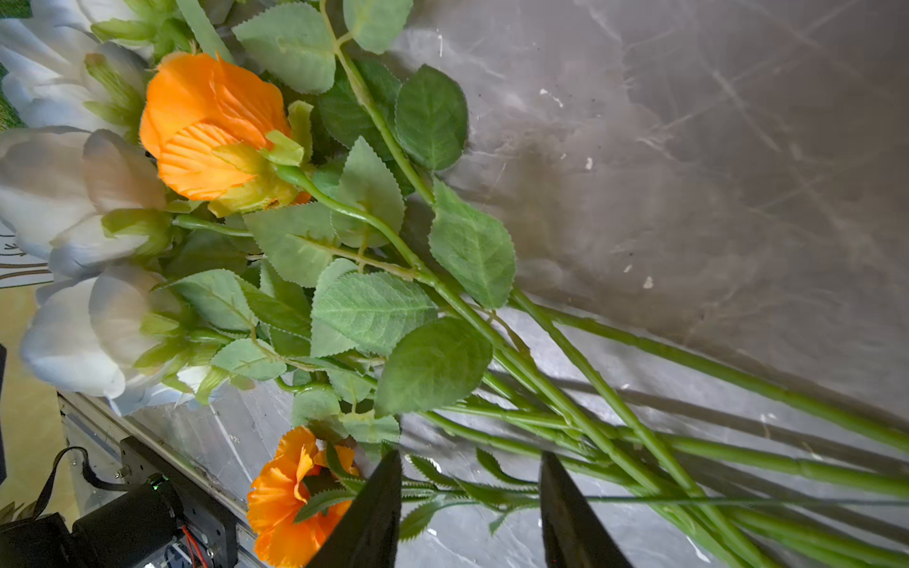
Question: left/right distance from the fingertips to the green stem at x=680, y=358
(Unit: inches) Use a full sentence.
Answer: Centering the tool tip on the green stem at x=680, y=358 calls for a sideways translation of 3.2 inches to the right.

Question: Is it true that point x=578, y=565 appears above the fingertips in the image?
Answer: No.

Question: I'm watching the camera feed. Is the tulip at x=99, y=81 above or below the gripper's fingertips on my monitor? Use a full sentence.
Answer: In the photo, the tulip at x=99, y=81 is above the gripper's fingertips.

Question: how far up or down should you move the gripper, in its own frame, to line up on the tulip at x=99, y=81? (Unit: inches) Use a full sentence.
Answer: The up/down offset of the tulip at x=99, y=81 from the tool axis, in the gripper frame, is 4.1 inches up.

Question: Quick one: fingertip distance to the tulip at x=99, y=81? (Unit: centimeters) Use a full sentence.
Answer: The Euclidean distance from the gripper fingertips to the tulip at x=99, y=81 is 27.8 centimeters.

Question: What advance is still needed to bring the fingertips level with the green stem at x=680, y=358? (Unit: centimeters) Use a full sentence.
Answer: Ignoring sideways offset, the green stem at x=680, y=358 is ahead of the fingertips along the gripper's pointing direction by 3.7 centimeters.

